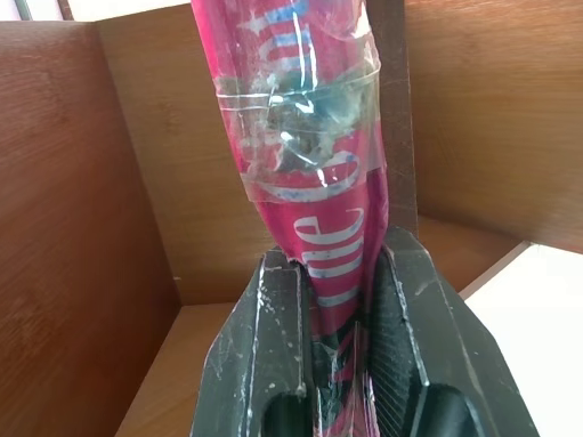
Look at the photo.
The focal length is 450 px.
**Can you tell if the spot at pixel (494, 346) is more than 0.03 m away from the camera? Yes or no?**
Yes.

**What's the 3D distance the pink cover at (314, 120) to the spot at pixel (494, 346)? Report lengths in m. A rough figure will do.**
0.04 m.

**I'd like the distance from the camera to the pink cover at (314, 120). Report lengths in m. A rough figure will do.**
0.06 m.

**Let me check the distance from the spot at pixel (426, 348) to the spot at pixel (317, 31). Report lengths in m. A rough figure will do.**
0.05 m.

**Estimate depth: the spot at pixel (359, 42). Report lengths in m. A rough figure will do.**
0.06 m.

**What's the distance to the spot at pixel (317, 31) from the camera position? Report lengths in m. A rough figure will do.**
0.06 m.

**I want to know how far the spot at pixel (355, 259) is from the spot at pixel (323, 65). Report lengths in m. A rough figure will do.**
0.03 m.

